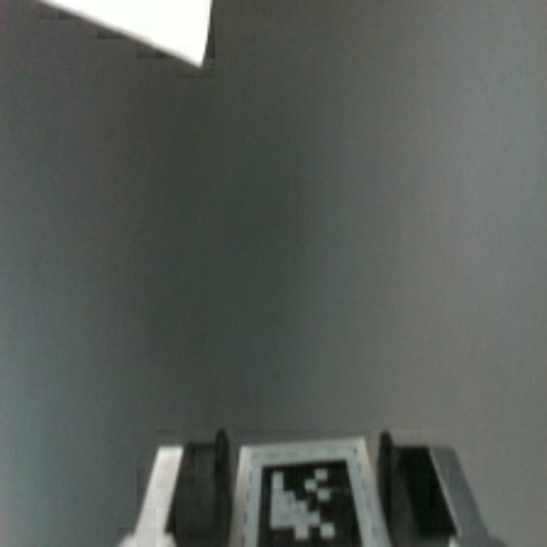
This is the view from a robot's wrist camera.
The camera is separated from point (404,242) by nineteen centimetres.
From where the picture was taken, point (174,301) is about nineteen centimetres away.
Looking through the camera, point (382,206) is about nineteen centimetres away.
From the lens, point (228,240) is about nineteen centimetres away.
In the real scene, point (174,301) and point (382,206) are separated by eleven centimetres, point to point.
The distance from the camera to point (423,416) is twenty centimetres.
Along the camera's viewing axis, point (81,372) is nineteen centimetres out.
